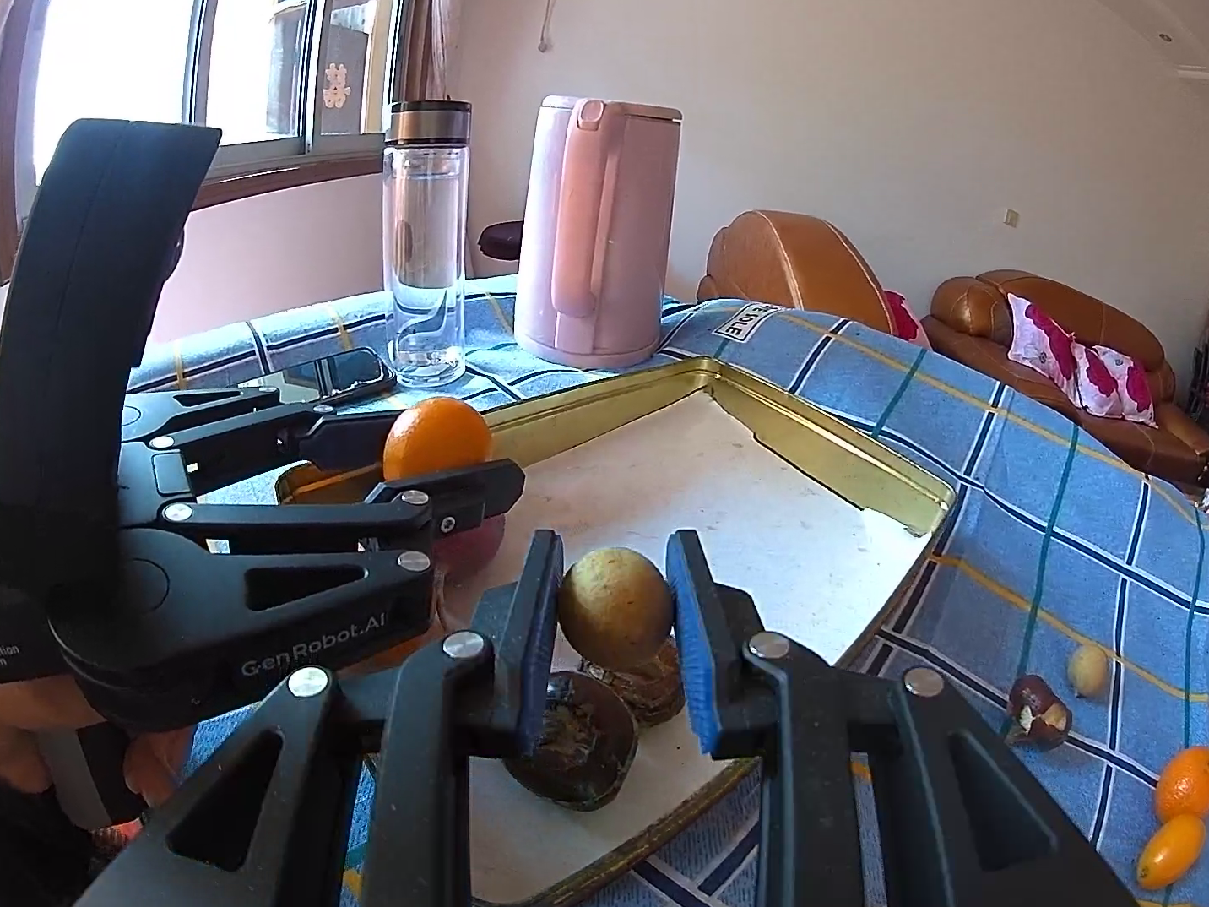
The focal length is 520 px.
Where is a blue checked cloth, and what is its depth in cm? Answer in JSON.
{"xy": [1014, 610], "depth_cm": 21.5}
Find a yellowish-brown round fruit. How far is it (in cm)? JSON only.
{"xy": [615, 605], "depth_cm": 10.0}
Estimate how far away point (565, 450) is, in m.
0.31
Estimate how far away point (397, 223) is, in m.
0.34
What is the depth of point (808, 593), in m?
0.23
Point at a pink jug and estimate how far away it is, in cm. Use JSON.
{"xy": [605, 160], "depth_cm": 32.0}
